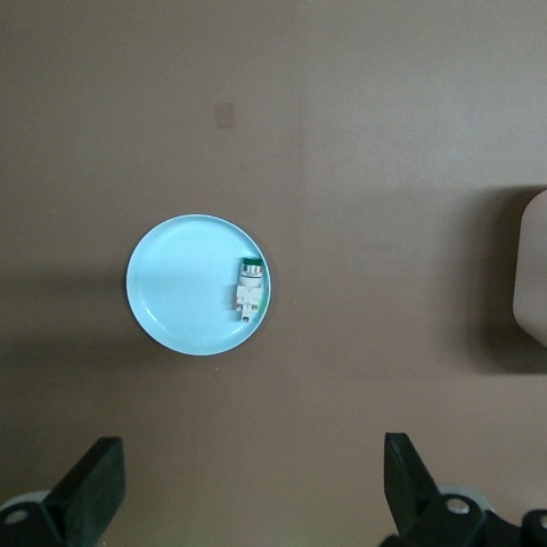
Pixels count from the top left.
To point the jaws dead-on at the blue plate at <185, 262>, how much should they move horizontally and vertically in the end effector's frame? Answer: left: 12.0cm, up: 4.6cm
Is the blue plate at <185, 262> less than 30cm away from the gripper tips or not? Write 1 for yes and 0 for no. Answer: 0
